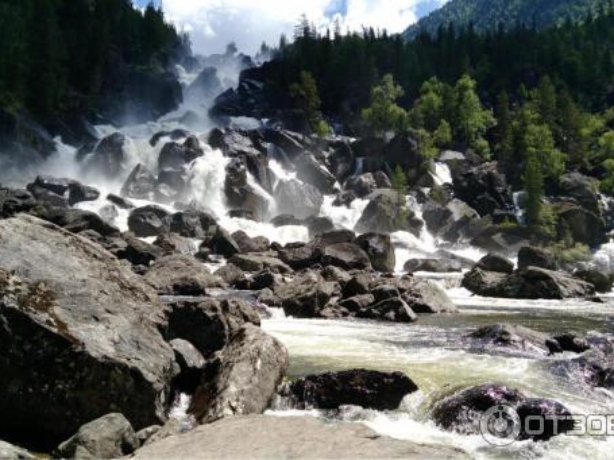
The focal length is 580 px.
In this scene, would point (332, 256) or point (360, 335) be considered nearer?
point (360, 335)

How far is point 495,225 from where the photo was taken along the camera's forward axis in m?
68.4

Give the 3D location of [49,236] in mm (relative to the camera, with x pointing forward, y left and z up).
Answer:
(10171, 4595, -120)

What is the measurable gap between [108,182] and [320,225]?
96.2 ft

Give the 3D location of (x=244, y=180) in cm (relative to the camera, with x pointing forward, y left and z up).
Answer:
(7113, 763, 612)

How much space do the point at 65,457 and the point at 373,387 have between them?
5.80m

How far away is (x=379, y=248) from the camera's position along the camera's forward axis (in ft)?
151

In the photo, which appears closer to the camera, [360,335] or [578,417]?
[578,417]

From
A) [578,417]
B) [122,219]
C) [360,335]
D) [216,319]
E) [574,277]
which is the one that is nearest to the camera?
[578,417]

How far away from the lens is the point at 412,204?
79160mm

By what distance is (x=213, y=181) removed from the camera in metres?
70.3

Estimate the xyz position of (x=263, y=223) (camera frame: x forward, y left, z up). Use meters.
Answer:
(64.15, 4.79, 0.75)

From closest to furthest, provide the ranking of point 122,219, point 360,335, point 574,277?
point 360,335 < point 574,277 < point 122,219

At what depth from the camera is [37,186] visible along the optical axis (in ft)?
184

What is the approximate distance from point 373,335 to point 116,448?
12.3 m

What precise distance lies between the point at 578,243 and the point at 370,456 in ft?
236

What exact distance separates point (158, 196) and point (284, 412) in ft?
191

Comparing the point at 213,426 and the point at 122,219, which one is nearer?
the point at 213,426

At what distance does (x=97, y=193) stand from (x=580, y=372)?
176 ft

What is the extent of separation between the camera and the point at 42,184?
56820 mm

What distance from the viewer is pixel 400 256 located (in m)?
56.9

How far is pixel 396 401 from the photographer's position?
11.2m

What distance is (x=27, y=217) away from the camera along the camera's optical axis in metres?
10.6
